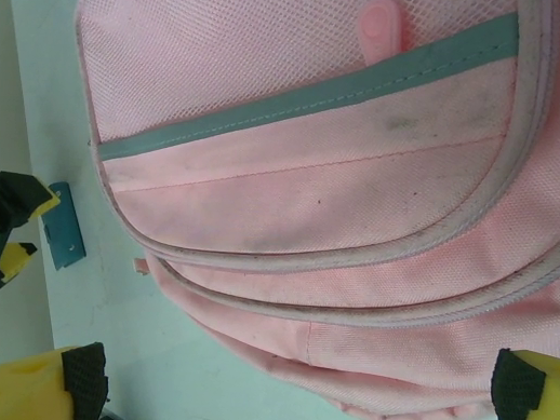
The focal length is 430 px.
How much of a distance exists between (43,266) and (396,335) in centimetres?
69.5

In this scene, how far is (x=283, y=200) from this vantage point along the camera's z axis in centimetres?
15.8

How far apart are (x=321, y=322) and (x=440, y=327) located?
48 mm

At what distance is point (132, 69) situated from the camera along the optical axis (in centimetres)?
21.1

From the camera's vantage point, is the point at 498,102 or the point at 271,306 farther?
the point at 271,306

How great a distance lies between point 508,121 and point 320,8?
7.2 cm

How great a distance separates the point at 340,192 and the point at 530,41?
0.218ft

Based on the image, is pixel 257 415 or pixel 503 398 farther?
pixel 257 415

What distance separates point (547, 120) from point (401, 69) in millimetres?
42

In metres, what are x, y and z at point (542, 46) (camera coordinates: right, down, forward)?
(0.064, -0.040, 0.101)

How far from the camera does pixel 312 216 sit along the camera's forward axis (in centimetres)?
14.8

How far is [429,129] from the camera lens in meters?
0.12

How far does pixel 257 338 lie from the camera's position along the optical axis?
0.708ft

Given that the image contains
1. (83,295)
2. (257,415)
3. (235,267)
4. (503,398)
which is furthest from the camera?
(83,295)

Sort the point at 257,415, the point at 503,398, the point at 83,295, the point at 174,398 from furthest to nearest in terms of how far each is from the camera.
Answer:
the point at 83,295, the point at 174,398, the point at 257,415, the point at 503,398

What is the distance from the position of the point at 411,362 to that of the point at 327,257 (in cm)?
5.4

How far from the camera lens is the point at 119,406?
0.54 meters

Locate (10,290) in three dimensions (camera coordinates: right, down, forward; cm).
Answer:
(-42.2, 12.7, 67.1)

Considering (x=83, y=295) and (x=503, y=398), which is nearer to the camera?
(x=503, y=398)

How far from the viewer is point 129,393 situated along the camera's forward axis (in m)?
0.52

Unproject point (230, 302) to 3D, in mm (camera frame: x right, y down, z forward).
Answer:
(-24, 46, 209)

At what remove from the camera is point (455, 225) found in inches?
4.48

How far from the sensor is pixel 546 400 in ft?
0.24
